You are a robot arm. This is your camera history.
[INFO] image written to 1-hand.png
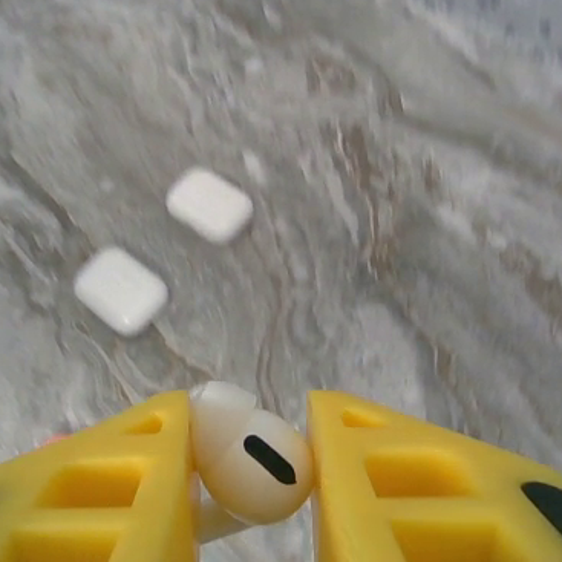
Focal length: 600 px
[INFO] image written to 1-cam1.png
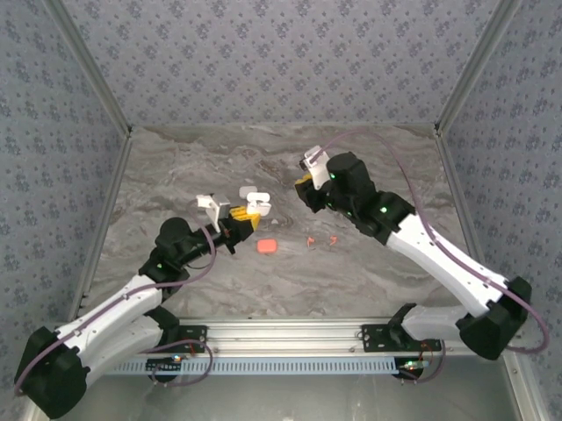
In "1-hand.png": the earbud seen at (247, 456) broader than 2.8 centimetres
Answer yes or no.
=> No
